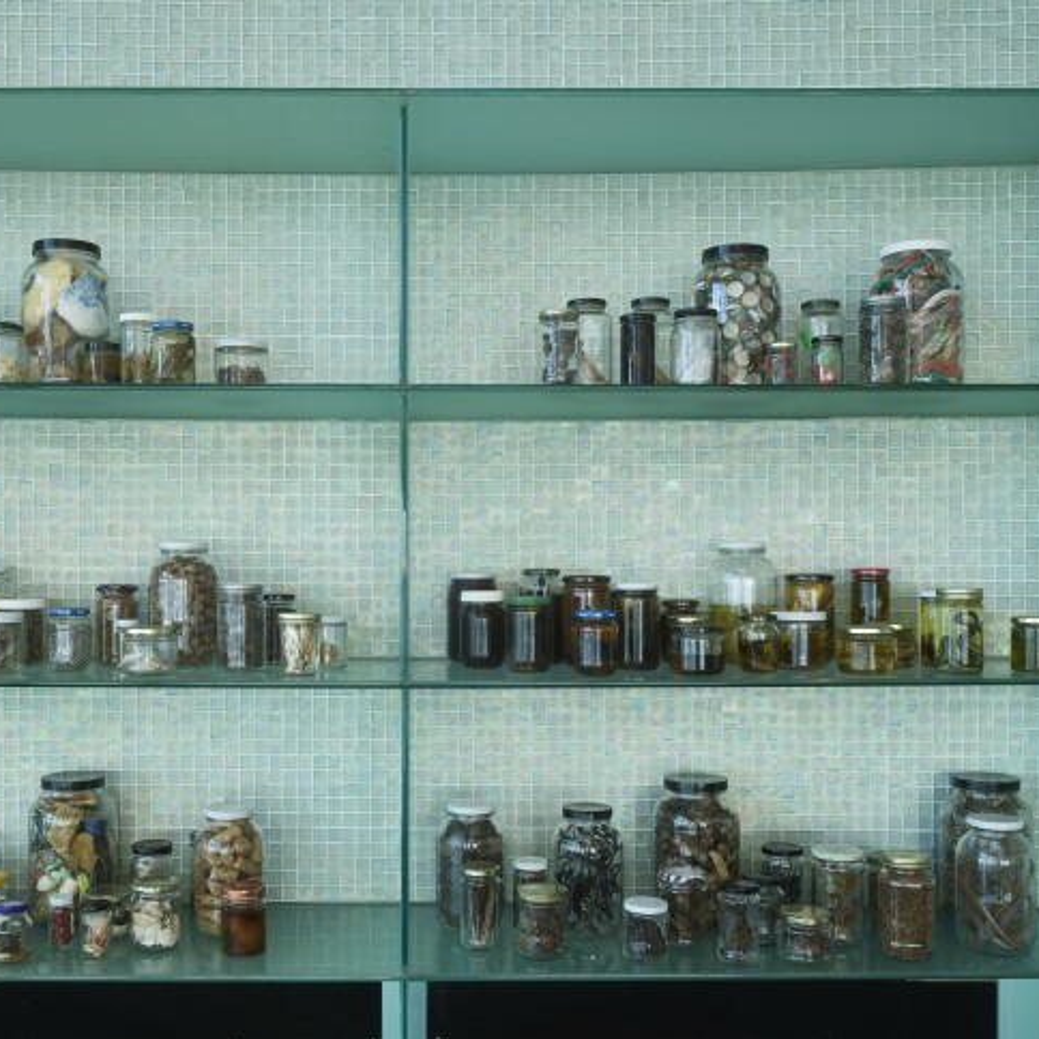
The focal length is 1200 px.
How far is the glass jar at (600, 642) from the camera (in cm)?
180.4
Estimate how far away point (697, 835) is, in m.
1.926
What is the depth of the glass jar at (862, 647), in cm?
181.7
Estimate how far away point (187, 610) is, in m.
1.898
